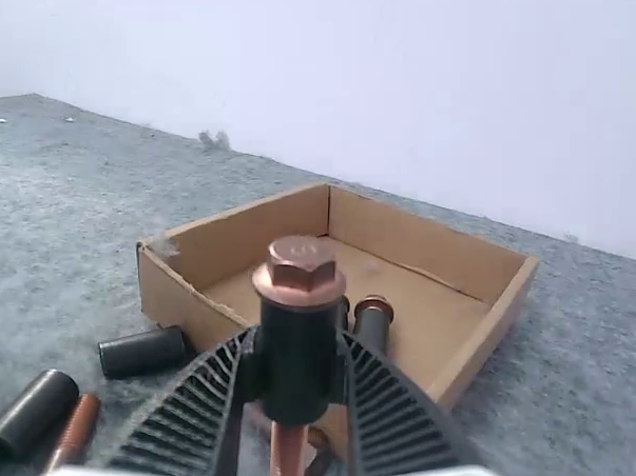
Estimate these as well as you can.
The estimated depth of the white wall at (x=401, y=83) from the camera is 415 mm.
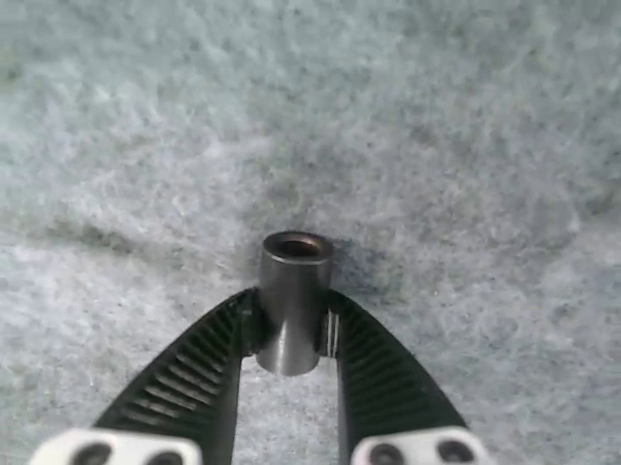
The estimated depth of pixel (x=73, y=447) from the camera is 71 mm.
